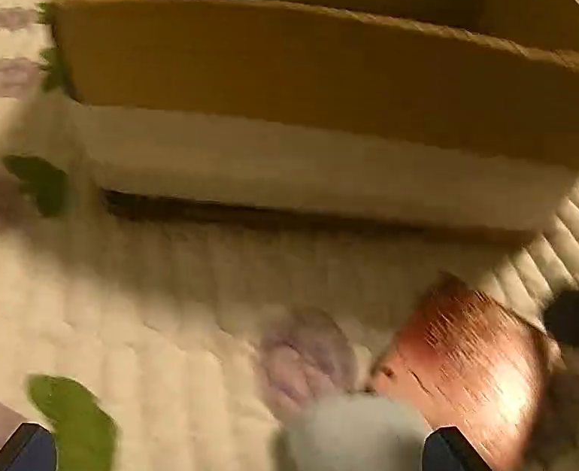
### What distance separates the surface at [504, 271] from the surface at [7, 334]?
roughly 218 millimeters

### which one closer to camera, the surface at [504, 271] or the surface at [61, 404]?
the surface at [61, 404]

### Need depth of the surface at [295, 284] from the camera.
roughly 189 millimeters

### depth from camera for the surface at [392, 164]
roughly 168 millimeters

### For the surface at [7, 334] and the surface at [220, 217], which is farther from the camera?
the surface at [220, 217]

### I want to know how far the surface at [247, 317] is from the camera.
roughly 175 millimeters

